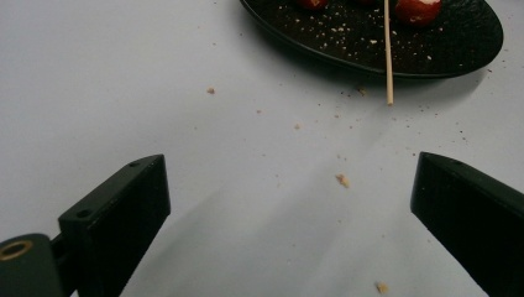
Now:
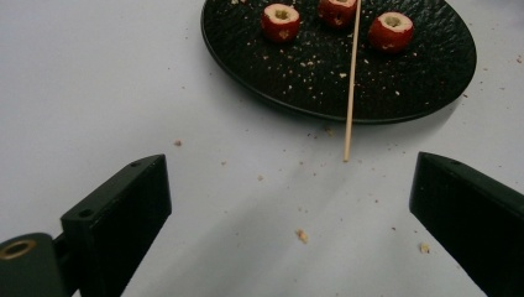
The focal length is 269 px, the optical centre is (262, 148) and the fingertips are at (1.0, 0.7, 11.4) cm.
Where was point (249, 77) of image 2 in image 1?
[285, 31]
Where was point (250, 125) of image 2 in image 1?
[283, 80]
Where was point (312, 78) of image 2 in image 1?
[344, 41]
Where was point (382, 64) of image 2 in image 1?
[410, 36]
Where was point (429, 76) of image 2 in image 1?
[458, 46]
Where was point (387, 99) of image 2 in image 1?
[420, 62]
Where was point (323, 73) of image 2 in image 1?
[354, 39]
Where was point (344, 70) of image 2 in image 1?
[374, 38]
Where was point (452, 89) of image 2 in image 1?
[484, 56]
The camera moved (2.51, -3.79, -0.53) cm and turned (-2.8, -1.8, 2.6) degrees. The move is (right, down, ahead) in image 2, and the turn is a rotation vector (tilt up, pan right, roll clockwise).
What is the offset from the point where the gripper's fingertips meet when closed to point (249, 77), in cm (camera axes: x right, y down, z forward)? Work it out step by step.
Same point in image 1: (285, 31)
Lens distortion: small
Without the rotation = (285, 31) rotated by (2.8, 1.8, -2.6) degrees = (288, 13)
Disparity in y = 13 - 77 = -64 px
Pixels from centre = 13 - 148 = -135 px
Depth = (focal length * move down - pixels from centre * move ahead) / disparity = (269 * (-3.79) - (-135) * (-0.53)) / (-64) = (-1019.51 - 71.55) / (-64) = -1091.06 / (-64) = 17.0 cm
Right of the camera = (x - centre x) * depth / focal length = (249 - 262) * 17.0 / 269 = -0.8 cm
Down from the camera = (y - centre y) * depth / focal length = (77 - 148) * 17.0 / 269 = -4.5 cm
Offset = (right, down, depth) - fingertips = (-0.8, -4.5, 17.0) - (1.0, 0.7, 11.4) = (-1.8, -5.2, 5.6) cm
Between the fingers? no
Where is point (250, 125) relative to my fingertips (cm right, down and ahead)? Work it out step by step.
Same point in image 1: (283, 80)
Lens distortion: small
Without the rotation = (283, 80) rotated by (2.8, 1.8, -2.6) degrees = (288, 65)
Disparity in y = 65 - 125 = -60 px
Pixels from centre = 65 - 148 = -83 px
Depth = (focal length * move down - pixels from centre * move ahead) / disparity = (269 * (-3.79) - (-83) * (-0.53)) / (-60) = (-1019.51 - 43.99) / (-60) = -1063.5 / (-60) = 17.7 cm
Right of the camera = (x - centre x) * depth / focal length = (250 - 262) * 17.7 / 269 = -0.8 cm
Down from the camera = (y - centre y) * depth / focal length = (125 - 148) * 17.7 / 269 = -1.5 cm
Offset = (right, down, depth) - fingertips = (-0.8, -1.5, 17.7) - (1.0, 0.7, 11.4) = (-1.8, -2.2, 6.3) cm
Between the fingers? no
